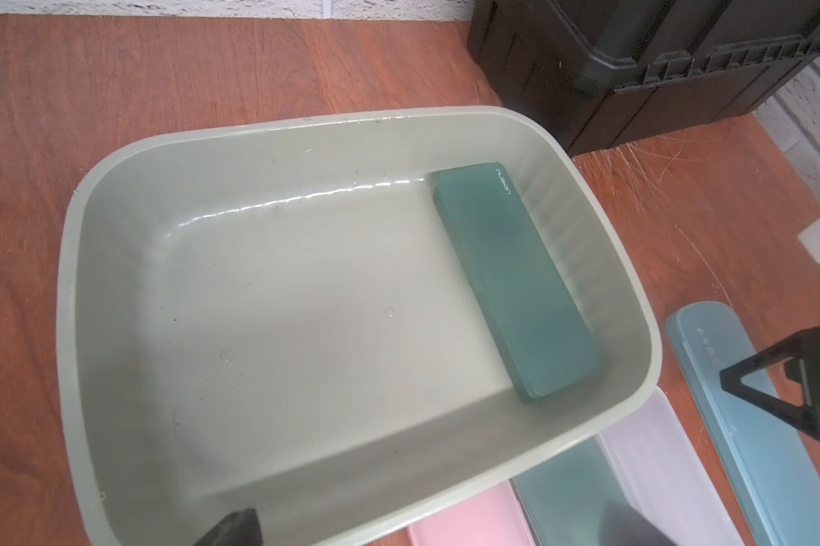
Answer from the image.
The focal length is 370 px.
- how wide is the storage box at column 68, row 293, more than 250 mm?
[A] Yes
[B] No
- [A]
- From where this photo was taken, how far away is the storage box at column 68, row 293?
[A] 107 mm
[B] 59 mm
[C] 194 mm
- [C]
